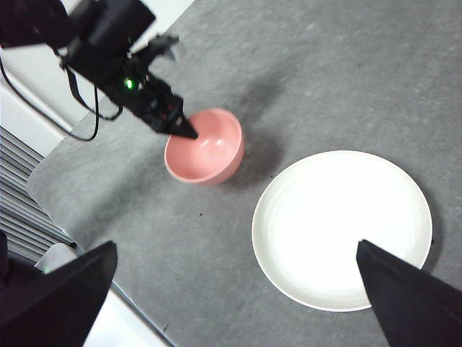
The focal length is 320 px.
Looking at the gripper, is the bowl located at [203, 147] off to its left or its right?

Left

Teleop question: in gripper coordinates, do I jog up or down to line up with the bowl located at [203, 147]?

Down

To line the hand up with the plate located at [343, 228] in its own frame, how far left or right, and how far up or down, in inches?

5.1 inches right / 5.3 inches down

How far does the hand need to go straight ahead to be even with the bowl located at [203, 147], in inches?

16.0 inches

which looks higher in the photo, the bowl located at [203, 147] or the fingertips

The bowl located at [203, 147]

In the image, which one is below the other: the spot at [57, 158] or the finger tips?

The finger tips

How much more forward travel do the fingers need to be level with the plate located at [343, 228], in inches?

9.5 inches

